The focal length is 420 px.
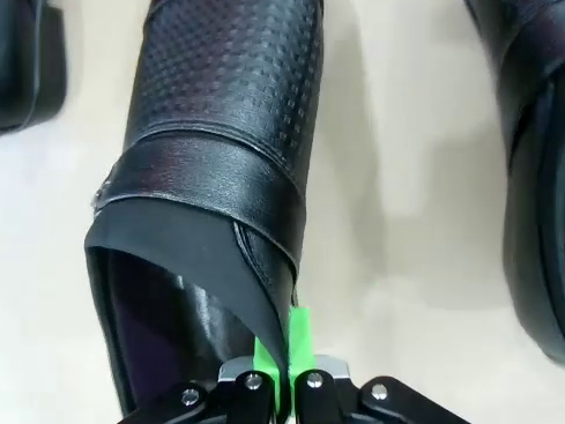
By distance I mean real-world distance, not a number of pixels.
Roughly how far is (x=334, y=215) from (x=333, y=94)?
0.063 metres

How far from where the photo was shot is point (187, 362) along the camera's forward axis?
0.145 m

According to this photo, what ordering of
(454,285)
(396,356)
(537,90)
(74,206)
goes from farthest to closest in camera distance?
(74,206) → (396,356) → (454,285) → (537,90)

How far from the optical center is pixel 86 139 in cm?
24.5

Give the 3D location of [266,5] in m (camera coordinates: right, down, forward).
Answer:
(-0.005, -0.072, 0.135)

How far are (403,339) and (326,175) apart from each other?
10.6 centimetres

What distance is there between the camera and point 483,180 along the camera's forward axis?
19.5cm

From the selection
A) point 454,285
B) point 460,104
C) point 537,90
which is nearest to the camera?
point 537,90

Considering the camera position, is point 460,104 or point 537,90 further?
point 460,104

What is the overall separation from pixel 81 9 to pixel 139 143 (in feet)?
0.545

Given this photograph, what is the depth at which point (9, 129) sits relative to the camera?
0.212m

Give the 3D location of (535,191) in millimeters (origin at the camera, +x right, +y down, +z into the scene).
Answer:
(81, -7, 118)

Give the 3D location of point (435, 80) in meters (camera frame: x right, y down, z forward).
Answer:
(0.074, -0.064, 0.187)

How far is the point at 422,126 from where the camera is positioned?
19.5cm

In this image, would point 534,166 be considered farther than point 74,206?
No

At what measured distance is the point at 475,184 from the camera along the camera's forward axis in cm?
19.6

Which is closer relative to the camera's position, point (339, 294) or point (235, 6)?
point (235, 6)

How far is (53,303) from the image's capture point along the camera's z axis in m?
0.297

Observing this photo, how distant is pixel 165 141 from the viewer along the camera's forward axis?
0.117m

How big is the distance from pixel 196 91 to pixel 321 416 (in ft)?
0.318

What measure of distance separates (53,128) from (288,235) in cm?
21.0

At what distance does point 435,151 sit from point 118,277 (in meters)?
0.154

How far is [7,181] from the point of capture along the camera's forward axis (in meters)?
0.275
